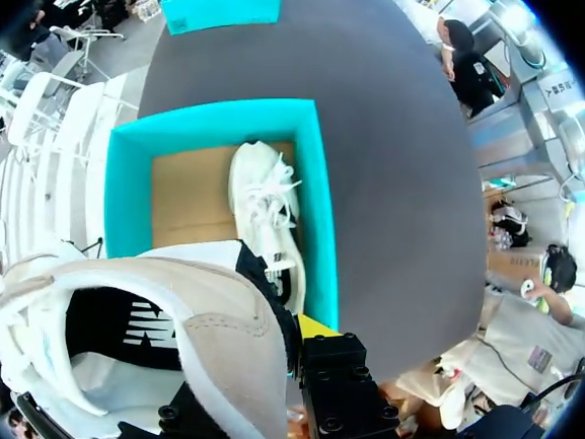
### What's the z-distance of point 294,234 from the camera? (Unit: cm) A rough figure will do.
About 38 cm.

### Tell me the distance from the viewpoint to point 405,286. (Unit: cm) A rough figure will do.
It's about 43 cm away.

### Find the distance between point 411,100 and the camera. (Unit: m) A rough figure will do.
Its depth is about 0.47 m.

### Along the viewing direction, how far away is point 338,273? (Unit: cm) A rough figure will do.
It's 40 cm away.

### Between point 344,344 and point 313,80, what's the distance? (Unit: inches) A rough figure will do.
About 20 in apart.

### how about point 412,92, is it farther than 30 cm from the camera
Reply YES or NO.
YES.

